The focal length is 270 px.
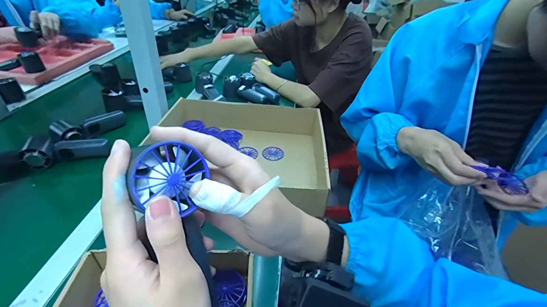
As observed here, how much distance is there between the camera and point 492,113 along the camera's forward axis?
0.54 meters

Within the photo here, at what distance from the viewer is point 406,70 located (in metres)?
0.55

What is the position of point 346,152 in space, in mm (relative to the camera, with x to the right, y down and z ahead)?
(323, -5, 1182)

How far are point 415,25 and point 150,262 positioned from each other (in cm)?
63.4

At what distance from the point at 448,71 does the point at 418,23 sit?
0.12 meters

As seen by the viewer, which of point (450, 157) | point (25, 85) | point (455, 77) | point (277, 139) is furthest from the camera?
point (25, 85)

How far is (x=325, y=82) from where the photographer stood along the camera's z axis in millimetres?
825

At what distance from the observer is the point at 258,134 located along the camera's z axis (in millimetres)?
700

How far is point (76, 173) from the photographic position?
23.47 inches

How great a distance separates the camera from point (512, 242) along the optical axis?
4.070 ft

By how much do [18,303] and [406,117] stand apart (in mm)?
735

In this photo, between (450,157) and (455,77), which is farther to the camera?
(455,77)

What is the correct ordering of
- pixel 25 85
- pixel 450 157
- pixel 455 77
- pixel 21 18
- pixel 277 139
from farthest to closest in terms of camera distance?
pixel 21 18 > pixel 25 85 > pixel 277 139 > pixel 455 77 > pixel 450 157

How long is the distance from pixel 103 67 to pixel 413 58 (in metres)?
0.89

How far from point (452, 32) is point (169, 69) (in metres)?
0.82

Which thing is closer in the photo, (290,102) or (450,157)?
(450,157)

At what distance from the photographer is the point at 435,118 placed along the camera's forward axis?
22.65 inches

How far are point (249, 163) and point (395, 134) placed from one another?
45.0 centimetres

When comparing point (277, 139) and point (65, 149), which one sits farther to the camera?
point (277, 139)

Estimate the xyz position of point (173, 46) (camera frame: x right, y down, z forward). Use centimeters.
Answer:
(-49.5, -53.0, 132.1)

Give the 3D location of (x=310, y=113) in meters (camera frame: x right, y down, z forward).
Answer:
(0.091, -0.100, 0.661)

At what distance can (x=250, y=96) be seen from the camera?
2.731ft

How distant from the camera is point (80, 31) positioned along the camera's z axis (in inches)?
40.90
